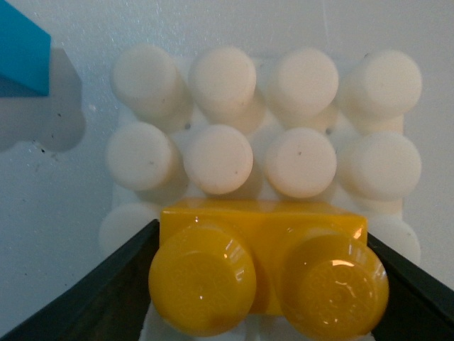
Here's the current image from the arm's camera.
The forward distance from the fingertips along the gripper's pointing direction to the blue brick at x=21, y=50 is 4.2cm.
Measured left/right from the fingertips, the blue brick at x=21, y=50 sits 8.9cm to the left.
From the end effector fingertips to the yellow block at x=266, y=273 it is 2.3cm.
Seen from the hand camera, aiming at the blue brick at x=21, y=50 calls for a shift up.
